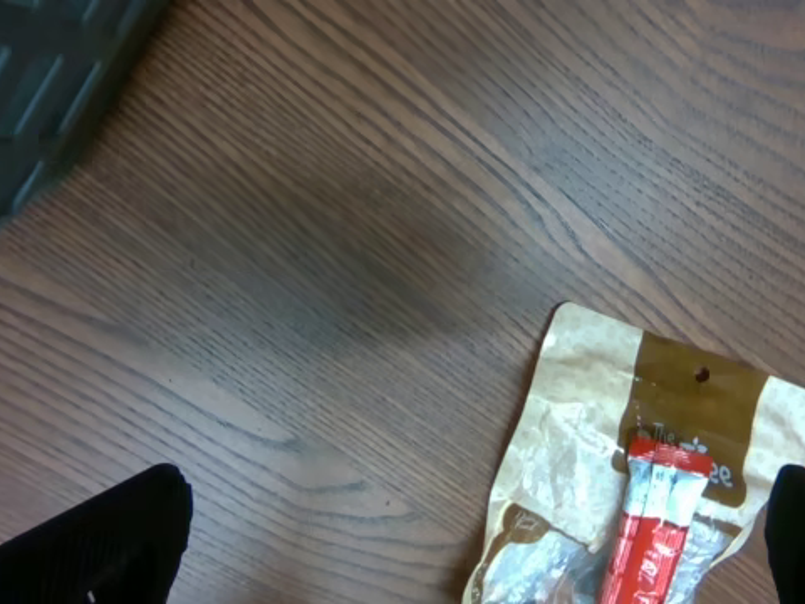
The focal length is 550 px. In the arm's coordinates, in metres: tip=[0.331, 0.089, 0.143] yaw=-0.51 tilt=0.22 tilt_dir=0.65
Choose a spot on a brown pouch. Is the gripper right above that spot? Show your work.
Brown pouch: pixel (626, 383)
Going straight down, the gripper lands at: (437, 295)
Offset right in the picture: about 0.086 m
Offset up in the picture: about -0.040 m
Picture right, in the arm's axes = (cos(yaw), sin(yaw)) = (cos(-0.51), sin(-0.51)) = (0.873, -0.488)
Picture up, in the arm's axes = (-sin(yaw), cos(yaw)) = (0.488, 0.873)
Move = offset right * picture right + offset up * picture up = 0.086 * (0.873, -0.488) + (-0.040) * (0.488, 0.873) = (0.056, -0.077) m
New position = tip + move = (0.331, 0.089) + (0.056, -0.077) = (0.387, 0.012) m
Distance to move = sqrt(0.056^2 + (-0.077)^2) = 0.095 m
Lined up (within 0.02 m)? 0.095 >= 0.02, so no
